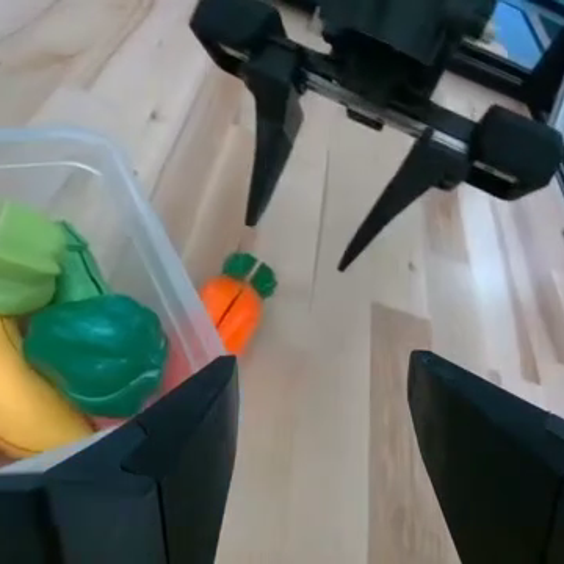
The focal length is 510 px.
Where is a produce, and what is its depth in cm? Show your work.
Position in the image: (97, 345)
Edges: (62, 389), (137, 304)
Size in the image = sqrt((137 - 62)^2 + (389 - 304)^2) = 113 px
Actual size ≈ 4.4 cm
Depth = focal length * actual size / size in the image = 510 * 4.4 / 113 = 19.9 cm
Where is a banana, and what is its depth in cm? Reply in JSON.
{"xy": [13, 408], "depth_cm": 19.9}
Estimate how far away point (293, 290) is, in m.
0.334
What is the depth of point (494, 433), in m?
0.071
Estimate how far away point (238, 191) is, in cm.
37.7
